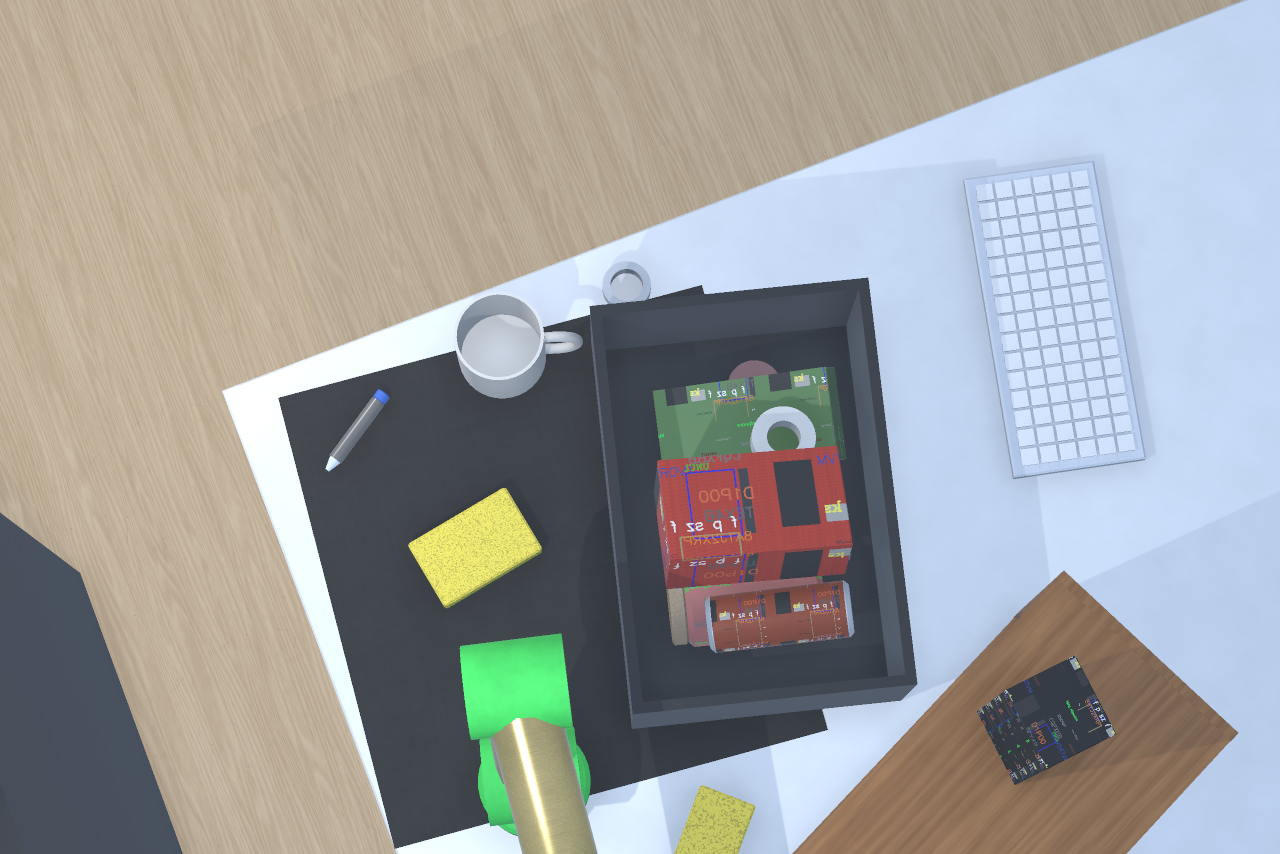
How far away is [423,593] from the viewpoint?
3.049 meters

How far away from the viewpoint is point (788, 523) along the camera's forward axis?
2.861m

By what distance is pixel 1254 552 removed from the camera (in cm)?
306.2

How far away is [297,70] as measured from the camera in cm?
387.1

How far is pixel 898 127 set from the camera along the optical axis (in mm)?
3863

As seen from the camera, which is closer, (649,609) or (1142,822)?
(1142,822)

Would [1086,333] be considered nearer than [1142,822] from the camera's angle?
No

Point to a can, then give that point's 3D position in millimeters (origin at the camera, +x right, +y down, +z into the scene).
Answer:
[779,616], at (128, 175, 2909)

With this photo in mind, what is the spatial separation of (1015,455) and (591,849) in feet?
2.099

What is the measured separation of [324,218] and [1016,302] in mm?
1072

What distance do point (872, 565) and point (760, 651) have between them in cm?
13.7

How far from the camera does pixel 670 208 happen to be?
12.611 feet

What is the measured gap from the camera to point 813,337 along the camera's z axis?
3.092 m

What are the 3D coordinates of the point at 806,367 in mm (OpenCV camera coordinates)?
(163, -58, 3086)

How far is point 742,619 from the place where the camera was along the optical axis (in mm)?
2912

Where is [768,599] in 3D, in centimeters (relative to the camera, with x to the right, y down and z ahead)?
(11.9, 15.9, 291.7)

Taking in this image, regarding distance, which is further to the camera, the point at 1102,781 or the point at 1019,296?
the point at 1019,296

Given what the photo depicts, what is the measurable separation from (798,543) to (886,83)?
3.803 feet
